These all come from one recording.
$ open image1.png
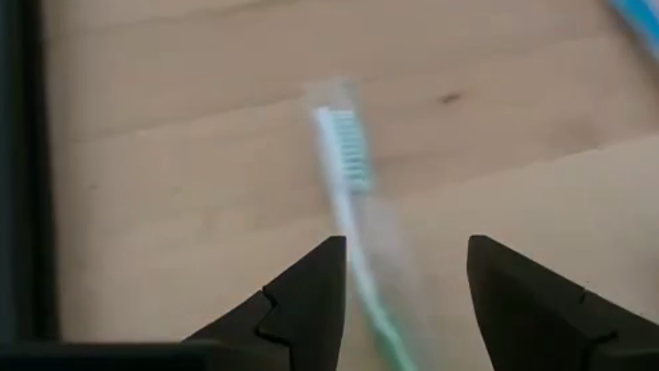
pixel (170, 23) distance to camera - 6.5 inches
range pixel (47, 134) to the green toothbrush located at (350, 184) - 4.1 inches
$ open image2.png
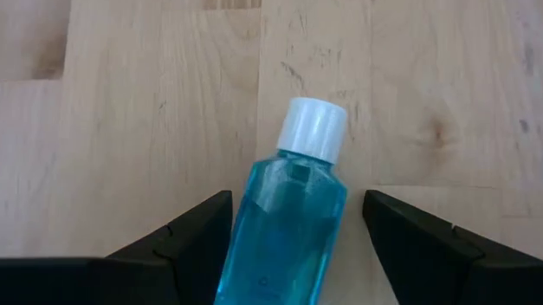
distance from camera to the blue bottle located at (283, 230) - 3.6 inches
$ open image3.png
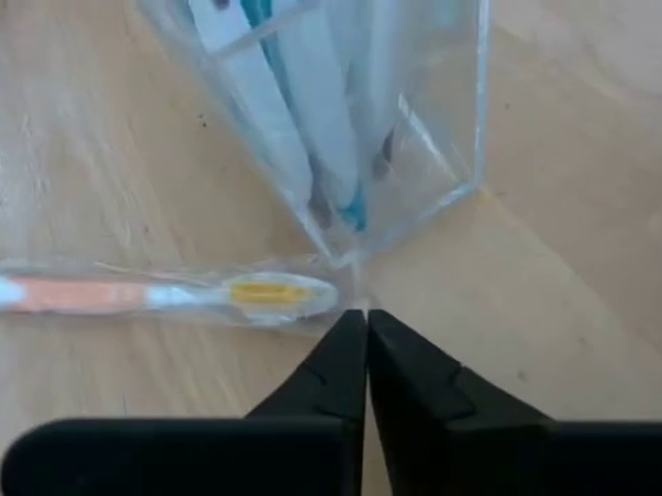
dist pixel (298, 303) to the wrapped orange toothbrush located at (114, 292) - 2.8 inches
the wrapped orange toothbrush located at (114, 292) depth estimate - 6.2 inches
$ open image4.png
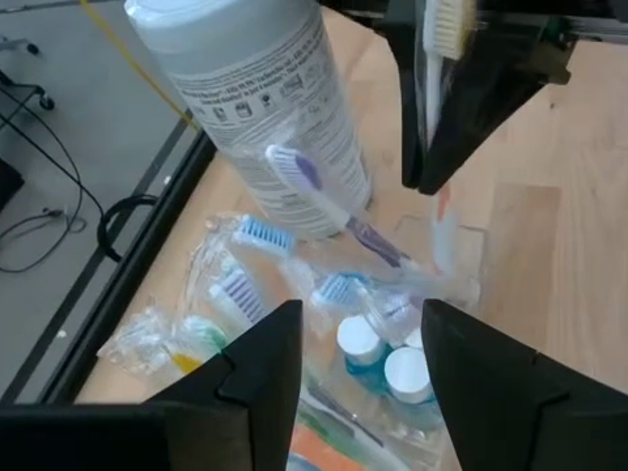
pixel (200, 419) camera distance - 1.7 inches
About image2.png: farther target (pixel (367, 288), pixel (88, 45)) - Pixel (88, 45)
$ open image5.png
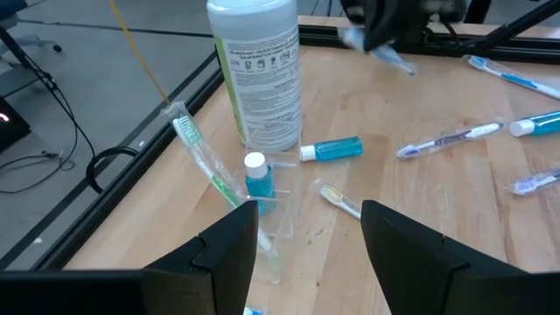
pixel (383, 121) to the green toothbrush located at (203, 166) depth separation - 7.6 inches
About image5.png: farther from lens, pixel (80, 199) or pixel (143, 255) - Pixel (80, 199)
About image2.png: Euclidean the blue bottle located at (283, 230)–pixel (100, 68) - 4.5 inches
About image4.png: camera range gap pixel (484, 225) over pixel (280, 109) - 2.9 inches
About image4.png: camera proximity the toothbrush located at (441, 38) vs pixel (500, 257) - The toothbrush located at (441, 38)
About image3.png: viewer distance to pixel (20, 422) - 5.6 inches
